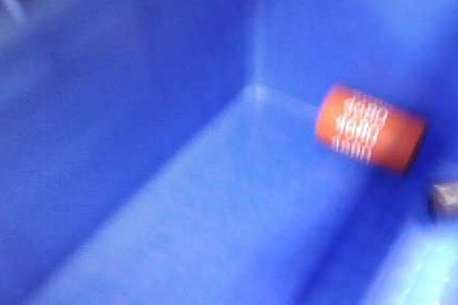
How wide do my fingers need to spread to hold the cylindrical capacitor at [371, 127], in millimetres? 48 mm.
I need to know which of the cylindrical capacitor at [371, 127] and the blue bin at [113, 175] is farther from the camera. The cylindrical capacitor.
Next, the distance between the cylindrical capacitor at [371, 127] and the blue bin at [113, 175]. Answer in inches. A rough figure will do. 8 in.
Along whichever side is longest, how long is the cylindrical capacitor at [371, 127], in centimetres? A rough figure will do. 8 cm.
